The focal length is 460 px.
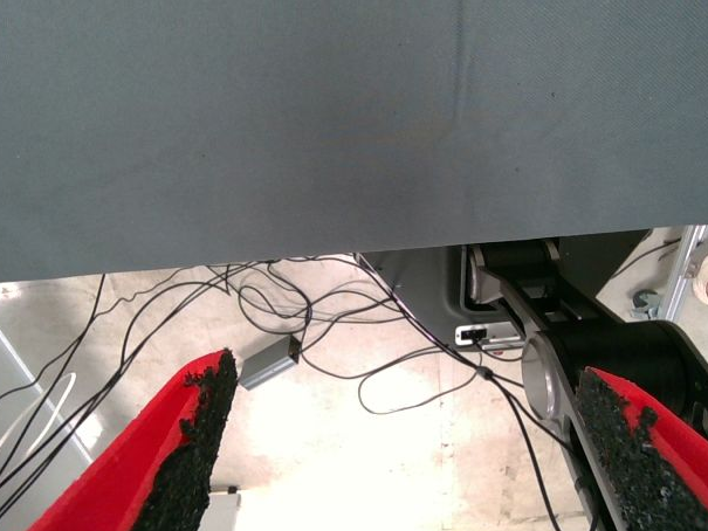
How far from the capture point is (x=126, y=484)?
0.203ft

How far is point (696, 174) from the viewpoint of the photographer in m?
0.235

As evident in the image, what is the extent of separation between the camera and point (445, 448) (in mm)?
1752

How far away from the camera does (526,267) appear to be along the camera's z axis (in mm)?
847

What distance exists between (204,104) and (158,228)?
75 mm

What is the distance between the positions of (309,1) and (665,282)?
1488 millimetres

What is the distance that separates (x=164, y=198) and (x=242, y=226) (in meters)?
0.042

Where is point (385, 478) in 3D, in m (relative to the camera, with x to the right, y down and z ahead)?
(0.130, 0.879, 1.863)

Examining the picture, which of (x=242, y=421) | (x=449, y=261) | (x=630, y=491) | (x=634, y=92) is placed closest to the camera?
(x=630, y=491)

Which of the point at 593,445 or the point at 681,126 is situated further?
the point at 681,126

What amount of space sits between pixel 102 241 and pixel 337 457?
1719mm

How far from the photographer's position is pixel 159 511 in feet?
0.208

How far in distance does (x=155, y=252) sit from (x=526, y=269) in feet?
2.392

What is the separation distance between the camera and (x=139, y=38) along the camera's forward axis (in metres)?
0.196

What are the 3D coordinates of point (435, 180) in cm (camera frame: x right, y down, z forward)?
(4.2, -4.4, 23.5)

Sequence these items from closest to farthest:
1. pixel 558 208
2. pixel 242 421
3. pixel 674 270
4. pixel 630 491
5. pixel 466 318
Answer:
pixel 630 491, pixel 558 208, pixel 466 318, pixel 674 270, pixel 242 421

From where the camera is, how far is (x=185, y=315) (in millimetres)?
1372

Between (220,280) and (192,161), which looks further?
(220,280)

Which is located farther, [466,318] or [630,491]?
[466,318]

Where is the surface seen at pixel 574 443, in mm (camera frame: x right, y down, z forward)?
(236, 192, 479)

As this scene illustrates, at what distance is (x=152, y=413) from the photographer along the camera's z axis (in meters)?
0.072

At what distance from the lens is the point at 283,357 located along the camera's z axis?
1.402m

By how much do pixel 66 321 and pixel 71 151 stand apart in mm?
1324
